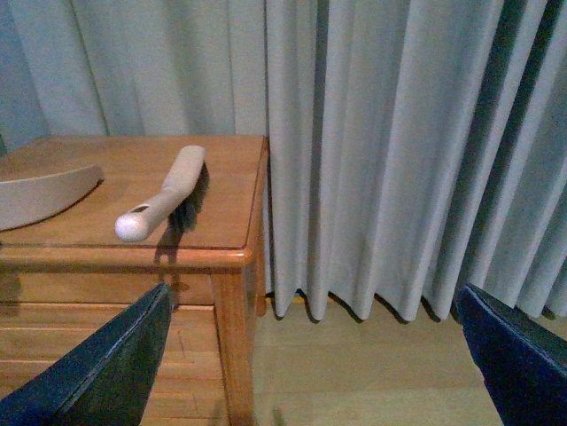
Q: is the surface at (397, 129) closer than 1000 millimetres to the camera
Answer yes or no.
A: Yes.
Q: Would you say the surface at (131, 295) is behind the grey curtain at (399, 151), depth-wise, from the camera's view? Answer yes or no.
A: No.
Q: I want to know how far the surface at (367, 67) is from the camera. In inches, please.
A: Seen from the camera, the surface at (367, 67) lies at a depth of 26.7 inches.
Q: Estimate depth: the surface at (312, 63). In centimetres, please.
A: Along the camera's viewing axis, the surface at (312, 63) is 66.5 centimetres out.
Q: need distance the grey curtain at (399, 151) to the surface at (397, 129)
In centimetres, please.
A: The segment joining the grey curtain at (399, 151) and the surface at (397, 129) has a length of 5.3 centimetres.
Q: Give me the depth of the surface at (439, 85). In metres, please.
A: The surface at (439, 85) lies at roughly 0.677 metres from the camera.
